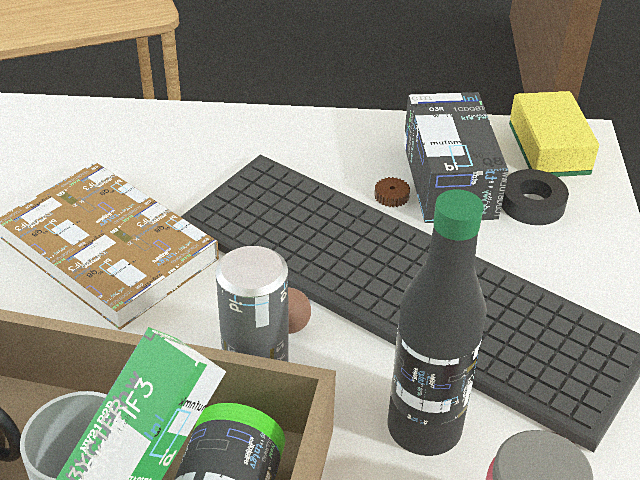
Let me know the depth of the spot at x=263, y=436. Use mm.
664
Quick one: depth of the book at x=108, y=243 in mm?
862
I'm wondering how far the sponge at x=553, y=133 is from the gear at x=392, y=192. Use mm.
182
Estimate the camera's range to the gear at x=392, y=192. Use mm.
944
